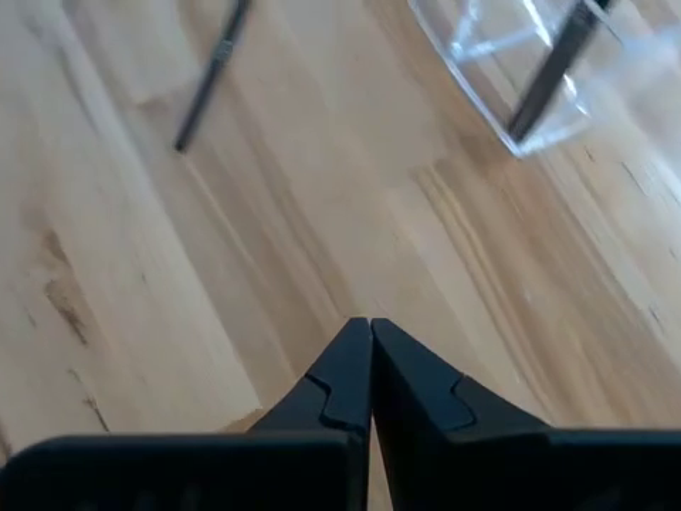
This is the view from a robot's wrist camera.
1. Give the depth of the spot at pixel (619,386) relative to the camera.
Roughly 7.9 inches.
2. Report the depth value at the spot at pixel (318,270).
Roughly 7.8 inches.
3. Along the optical axis, what's the offset from the spot at pixel (162,416) to the spot at pixel (569,260)?
Roughly 1.4 inches.
4. Distance from camera to the spot at pixel (114,152): does it exceed 5 inches? Write 1 for yes and 0 for no.
1
5. Give me the direct distance from the spot at pixel (619,386) to the spot at pixel (616,66).
Roughly 6.4 inches.
6. At what distance from the camera does the spot at pixel (292,290) appear?
Roughly 7.7 inches.
7. Compute the norm of the vector from the spot at pixel (318,270) to the spot at pixel (114,152).
Roughly 4.1 inches.
8. Looking at this photo, what's the depth of the spot at pixel (616,66)?
Roughly 9.4 inches.
